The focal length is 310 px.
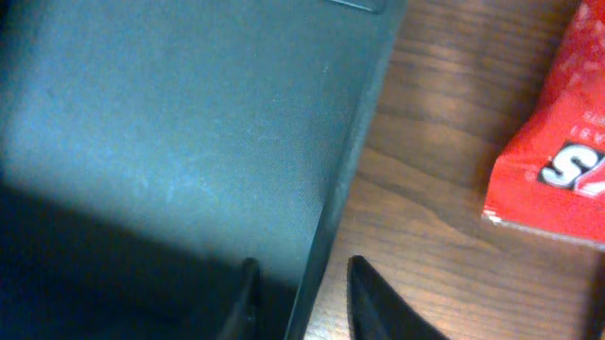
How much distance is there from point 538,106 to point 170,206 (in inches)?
6.85

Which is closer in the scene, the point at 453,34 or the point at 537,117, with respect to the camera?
the point at 537,117

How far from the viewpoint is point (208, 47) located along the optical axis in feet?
0.50

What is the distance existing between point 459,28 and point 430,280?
122mm

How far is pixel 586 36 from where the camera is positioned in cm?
12.4

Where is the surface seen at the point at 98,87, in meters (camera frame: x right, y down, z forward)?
(-0.104, -0.042, 0.157)

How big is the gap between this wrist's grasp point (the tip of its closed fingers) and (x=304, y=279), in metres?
0.05

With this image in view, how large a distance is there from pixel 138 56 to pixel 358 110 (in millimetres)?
114

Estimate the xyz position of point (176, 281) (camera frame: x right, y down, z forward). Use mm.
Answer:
(-61, 56, 150)

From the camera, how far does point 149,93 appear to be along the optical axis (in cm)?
15.4

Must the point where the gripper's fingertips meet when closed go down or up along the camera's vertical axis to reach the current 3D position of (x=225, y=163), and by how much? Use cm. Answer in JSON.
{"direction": "up", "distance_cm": 3.7}

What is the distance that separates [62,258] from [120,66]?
0.10m

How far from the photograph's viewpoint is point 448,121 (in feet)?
0.48

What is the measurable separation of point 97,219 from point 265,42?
123 millimetres

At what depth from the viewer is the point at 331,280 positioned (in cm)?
14.8

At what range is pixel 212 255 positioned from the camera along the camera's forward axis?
0.15 m

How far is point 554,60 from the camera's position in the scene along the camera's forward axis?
13.3 centimetres

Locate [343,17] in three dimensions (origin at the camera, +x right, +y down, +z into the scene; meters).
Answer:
(0.021, -0.074, 0.149)

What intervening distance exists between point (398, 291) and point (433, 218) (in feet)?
0.13

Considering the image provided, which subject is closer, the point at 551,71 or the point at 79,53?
the point at 551,71

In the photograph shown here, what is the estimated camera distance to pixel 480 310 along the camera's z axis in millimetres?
143

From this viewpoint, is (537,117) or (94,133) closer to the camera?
(537,117)

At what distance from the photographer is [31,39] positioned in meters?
0.16

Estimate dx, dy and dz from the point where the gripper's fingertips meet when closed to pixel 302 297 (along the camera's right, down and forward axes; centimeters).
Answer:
(0.2, 2.6, 5.0)

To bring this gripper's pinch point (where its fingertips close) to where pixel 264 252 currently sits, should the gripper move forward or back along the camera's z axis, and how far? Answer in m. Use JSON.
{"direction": "forward", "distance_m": 0.051}
